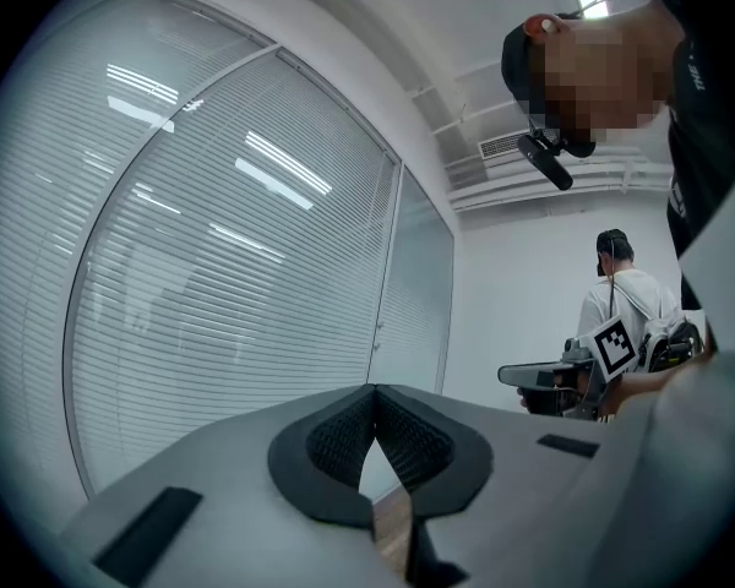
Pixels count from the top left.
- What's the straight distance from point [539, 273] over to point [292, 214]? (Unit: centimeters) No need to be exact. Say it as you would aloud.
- two hundred twenty-six centimetres
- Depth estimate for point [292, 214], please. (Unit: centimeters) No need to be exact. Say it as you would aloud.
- sixty-two centimetres
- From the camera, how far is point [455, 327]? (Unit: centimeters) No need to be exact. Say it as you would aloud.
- one hundred seventy-eight centimetres
